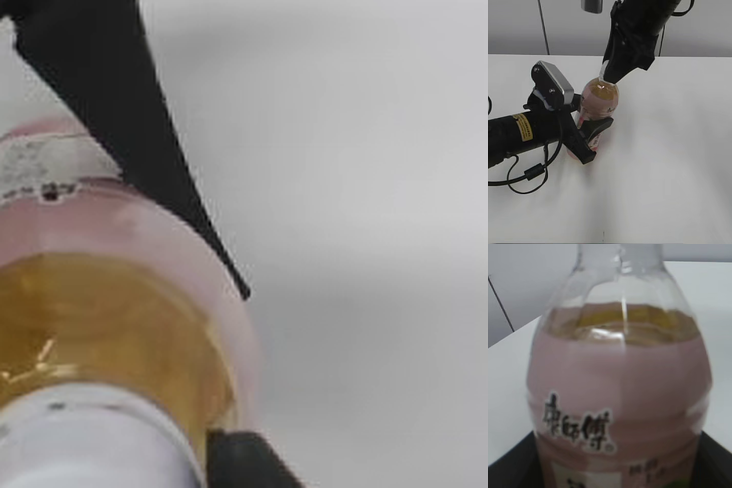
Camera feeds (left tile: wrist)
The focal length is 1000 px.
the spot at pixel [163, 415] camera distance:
11.5 centimeters.
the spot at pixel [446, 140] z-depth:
35.3 centimeters.
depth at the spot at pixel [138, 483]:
10.2 centimeters.
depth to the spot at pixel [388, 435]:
33.4 centimeters.
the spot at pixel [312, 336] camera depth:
33.5 centimeters.
